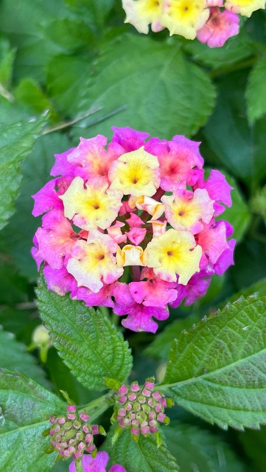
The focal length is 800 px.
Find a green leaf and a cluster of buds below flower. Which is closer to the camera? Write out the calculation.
Green leaf: at (148, 88), depth ≈ 19.0 cm
Cluster of buds below flower: at (140, 408), depth ≈ 15.0 cm
Compare the depths: 15.0 < 19.0
Answer: cluster of buds below flower
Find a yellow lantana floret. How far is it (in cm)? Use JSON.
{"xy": [91, 203], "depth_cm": 15.2}
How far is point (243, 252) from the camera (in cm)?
22.4
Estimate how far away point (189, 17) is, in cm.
16.8
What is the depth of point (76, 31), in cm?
20.4
